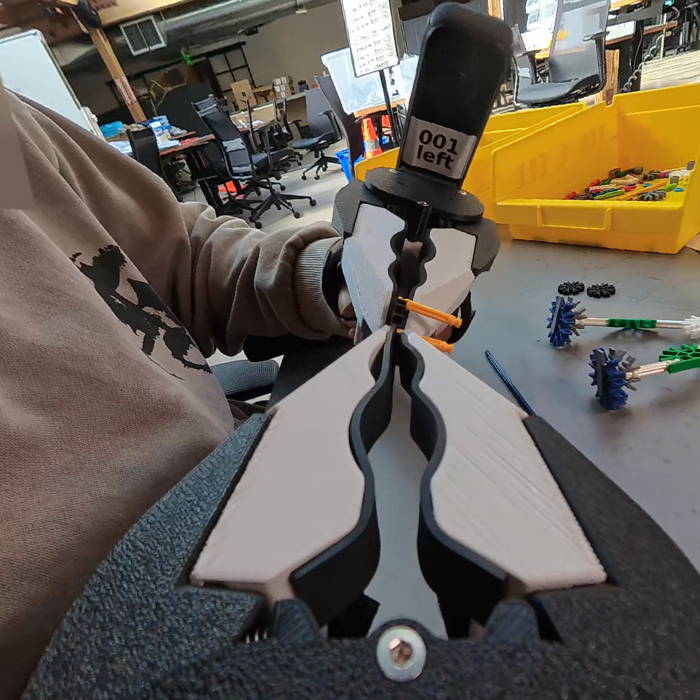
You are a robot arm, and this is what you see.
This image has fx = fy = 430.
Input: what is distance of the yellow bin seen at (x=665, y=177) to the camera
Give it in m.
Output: Approx. 0.542 m
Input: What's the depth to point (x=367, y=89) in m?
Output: Approx. 2.676 m
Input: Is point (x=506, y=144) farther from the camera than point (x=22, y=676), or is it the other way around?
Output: Point (x=506, y=144)
